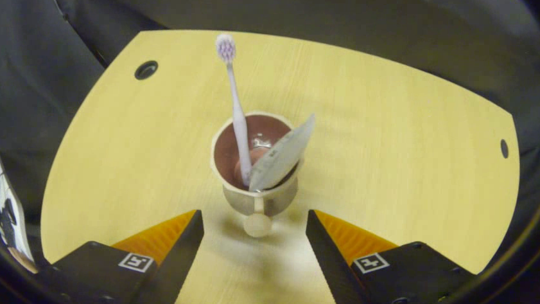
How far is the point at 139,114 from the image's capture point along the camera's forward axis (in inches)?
11.84

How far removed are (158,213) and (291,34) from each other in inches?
16.87

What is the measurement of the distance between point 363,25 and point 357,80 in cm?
12.5

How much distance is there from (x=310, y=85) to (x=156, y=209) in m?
0.30

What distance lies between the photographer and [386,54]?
1.113 ft

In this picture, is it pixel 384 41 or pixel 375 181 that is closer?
pixel 375 181

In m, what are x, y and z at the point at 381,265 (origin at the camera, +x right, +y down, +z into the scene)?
(0.050, 0.057, 0.070)

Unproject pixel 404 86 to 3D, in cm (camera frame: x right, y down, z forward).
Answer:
(25.1, -13.0, 31.5)

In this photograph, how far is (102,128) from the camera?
0.29 meters

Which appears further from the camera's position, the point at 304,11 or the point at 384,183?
the point at 304,11

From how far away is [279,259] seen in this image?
0.21 metres

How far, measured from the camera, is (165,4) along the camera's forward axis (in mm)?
329

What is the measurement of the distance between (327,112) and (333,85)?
2.55 inches

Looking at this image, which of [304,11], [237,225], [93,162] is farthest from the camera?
[304,11]

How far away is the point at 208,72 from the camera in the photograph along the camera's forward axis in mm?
335

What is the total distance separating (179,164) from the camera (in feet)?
0.85

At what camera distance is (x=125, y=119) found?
0.972ft

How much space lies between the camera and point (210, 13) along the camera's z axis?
0.35 meters

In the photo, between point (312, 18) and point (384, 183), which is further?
point (312, 18)

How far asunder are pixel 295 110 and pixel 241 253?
22.1cm

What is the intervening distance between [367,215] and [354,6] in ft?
1.20

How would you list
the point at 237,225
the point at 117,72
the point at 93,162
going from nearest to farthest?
the point at 237,225, the point at 93,162, the point at 117,72

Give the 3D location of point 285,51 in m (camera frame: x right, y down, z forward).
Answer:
(0.033, -0.213, 0.355)
